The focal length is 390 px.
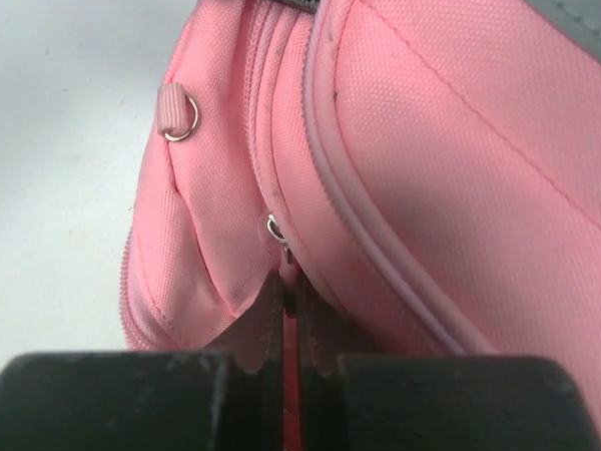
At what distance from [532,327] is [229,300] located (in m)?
0.09

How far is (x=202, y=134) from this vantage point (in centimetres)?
11.7

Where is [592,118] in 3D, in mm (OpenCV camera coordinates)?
(54, -20, 74)

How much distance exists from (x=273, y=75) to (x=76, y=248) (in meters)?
0.21

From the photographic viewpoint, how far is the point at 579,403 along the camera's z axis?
0.098 ft

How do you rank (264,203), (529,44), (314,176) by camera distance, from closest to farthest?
(529,44), (314,176), (264,203)

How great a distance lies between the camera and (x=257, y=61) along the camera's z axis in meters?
0.12

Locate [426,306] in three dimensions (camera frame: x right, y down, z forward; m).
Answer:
(0.028, 0.018, 0.087)

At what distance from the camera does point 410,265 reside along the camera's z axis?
0.09m

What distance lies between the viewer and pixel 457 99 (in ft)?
0.27

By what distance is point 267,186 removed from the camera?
0.12 metres

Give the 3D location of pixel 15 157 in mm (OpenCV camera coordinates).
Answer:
(-209, -49, 281)

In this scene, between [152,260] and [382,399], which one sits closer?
[382,399]

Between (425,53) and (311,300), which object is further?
(311,300)

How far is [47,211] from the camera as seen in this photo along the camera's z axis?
0.27 meters

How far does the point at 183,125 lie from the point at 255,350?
70mm

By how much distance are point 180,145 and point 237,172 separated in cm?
1.9

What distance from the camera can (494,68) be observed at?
80mm

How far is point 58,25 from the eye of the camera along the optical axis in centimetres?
31.1

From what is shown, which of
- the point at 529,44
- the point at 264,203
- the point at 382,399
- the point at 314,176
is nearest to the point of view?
the point at 382,399

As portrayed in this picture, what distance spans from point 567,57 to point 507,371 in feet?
0.23

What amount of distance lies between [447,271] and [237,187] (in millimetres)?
66

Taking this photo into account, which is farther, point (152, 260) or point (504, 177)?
point (152, 260)
